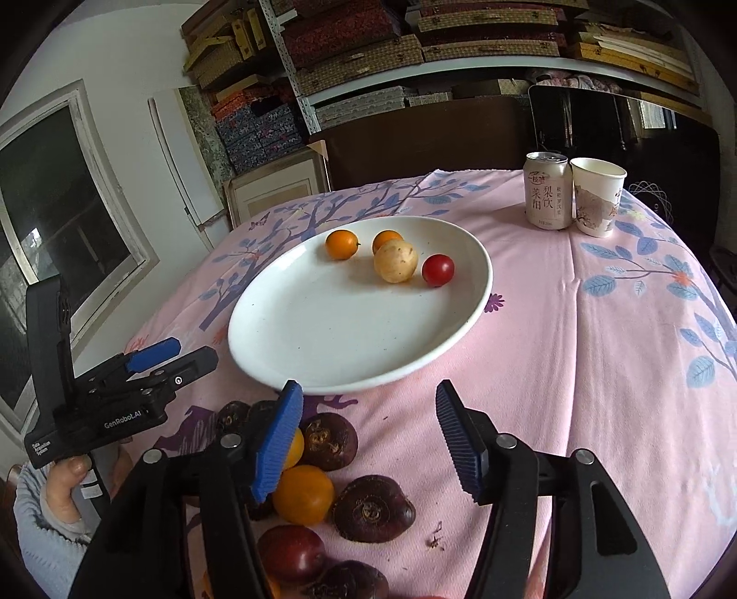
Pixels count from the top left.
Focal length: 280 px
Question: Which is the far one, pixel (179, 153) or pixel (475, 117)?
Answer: pixel (179, 153)

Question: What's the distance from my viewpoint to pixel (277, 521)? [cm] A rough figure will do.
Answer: Around 14 centimeters.

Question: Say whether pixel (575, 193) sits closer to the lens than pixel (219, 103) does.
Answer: yes

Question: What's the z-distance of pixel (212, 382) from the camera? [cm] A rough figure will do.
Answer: About 26 centimeters.

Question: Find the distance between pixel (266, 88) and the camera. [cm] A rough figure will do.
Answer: That's 119 centimeters.

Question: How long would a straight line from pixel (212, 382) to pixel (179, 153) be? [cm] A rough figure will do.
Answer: Looks like 146 centimeters.

